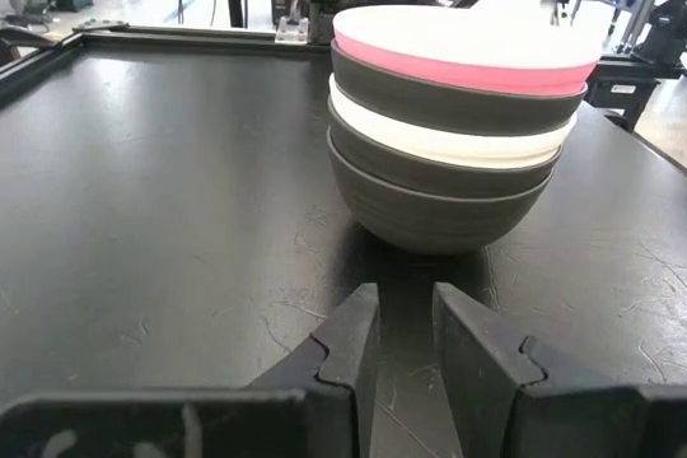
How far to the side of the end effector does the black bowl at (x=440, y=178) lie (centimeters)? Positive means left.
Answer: -2.7
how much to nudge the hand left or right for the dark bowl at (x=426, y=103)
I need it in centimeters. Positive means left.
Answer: -1.8
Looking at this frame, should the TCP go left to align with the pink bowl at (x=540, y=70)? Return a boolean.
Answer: false
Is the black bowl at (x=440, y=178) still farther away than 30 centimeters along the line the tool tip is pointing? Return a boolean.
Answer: false
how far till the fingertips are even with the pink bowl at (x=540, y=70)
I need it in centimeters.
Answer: 10.9
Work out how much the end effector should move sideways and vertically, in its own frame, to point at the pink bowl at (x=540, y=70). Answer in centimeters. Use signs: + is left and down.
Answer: (-6.9, -6.2)
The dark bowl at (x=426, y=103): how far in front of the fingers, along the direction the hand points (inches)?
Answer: 4.6
